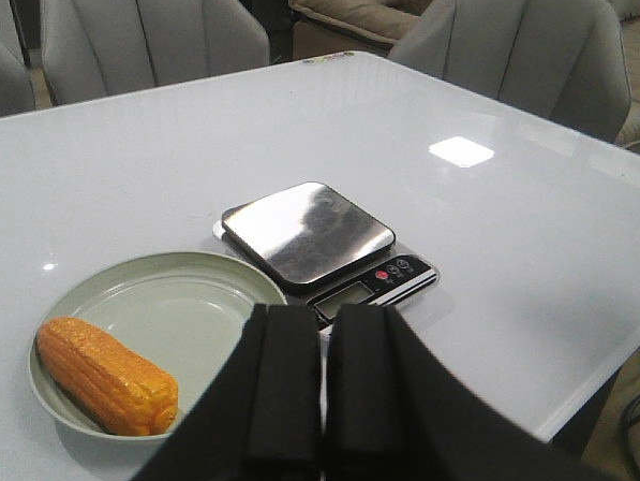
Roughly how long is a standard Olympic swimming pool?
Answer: 50 metres
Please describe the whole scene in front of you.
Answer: I'm looking at a glossy white table with a pale plate carrying an orange, corn-like object on the left and a digital scale with a metal top near the middle. Grey chairs stand around the far side of the table, and a bright light reflects off its surface. The dark fingers of my gripper reach in from the bottom of the view.
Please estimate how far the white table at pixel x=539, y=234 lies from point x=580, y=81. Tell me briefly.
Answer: The straight-line distance between the white table at pixel x=539, y=234 and point x=580, y=81 is 62 centimetres.
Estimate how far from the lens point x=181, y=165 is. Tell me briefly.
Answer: Relative to the camera, point x=181, y=165 sits at a depth of 70 centimetres.
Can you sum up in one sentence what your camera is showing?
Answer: A white table holds a pale green plate with an orange, bumpy corn-shaped item on it, next to a small digital scale, with dark gripper fingers in the foreground.
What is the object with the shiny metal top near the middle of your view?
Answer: A small digital scale
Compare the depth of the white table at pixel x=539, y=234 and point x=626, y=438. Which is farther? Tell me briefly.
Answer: Depth comparison of the white table at pixel x=539, y=234 and point x=626, y=438: the farther is point x=626, y=438.
